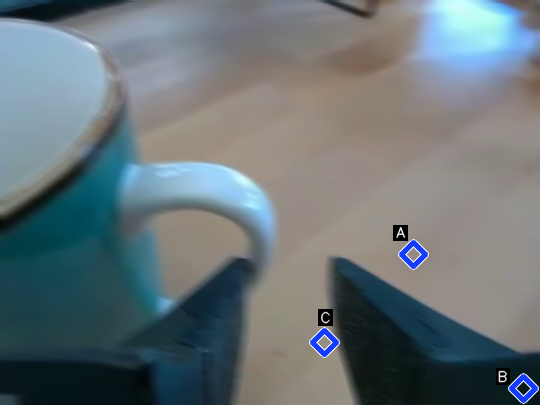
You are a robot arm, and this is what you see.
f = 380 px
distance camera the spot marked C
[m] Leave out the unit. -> 0.177
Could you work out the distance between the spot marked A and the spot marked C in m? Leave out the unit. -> 0.075
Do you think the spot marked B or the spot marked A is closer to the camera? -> spot marked B
